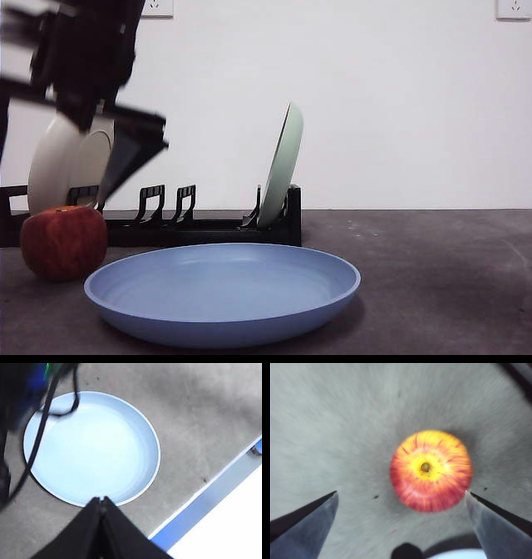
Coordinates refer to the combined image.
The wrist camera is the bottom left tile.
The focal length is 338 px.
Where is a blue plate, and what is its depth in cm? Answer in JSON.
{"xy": [90, 446], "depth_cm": 50.2}
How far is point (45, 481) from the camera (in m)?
0.46
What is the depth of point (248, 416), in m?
0.59
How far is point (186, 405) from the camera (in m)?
0.59
